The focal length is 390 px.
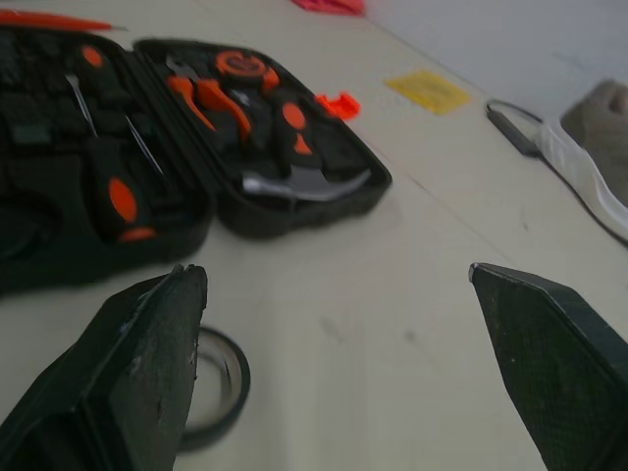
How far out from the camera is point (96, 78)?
0.286 meters

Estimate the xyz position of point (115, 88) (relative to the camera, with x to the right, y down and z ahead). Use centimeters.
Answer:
(-14.3, -10.5, 28.3)

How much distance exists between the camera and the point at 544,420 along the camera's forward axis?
0.070 meters

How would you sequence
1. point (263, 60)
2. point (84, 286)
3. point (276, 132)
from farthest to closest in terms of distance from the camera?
point (263, 60)
point (276, 132)
point (84, 286)

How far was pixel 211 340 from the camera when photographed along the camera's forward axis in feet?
0.621

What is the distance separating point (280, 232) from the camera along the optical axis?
249 mm

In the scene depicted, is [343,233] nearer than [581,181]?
Yes

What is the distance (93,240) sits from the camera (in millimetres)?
189

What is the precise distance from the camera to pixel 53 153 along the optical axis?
0.786ft

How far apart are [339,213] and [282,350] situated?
0.115 metres

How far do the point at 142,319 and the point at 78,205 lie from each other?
16.9cm

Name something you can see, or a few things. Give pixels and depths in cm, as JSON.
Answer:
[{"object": "tape", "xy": [210, 387], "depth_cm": 17.4}]

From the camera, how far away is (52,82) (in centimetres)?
28.6

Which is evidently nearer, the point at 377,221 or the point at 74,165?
the point at 74,165

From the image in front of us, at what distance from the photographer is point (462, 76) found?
2.364 ft

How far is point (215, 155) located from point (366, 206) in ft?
0.390

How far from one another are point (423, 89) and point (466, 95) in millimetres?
100

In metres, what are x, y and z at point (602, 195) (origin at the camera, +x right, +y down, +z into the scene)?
(0.337, -0.042, 0.439)
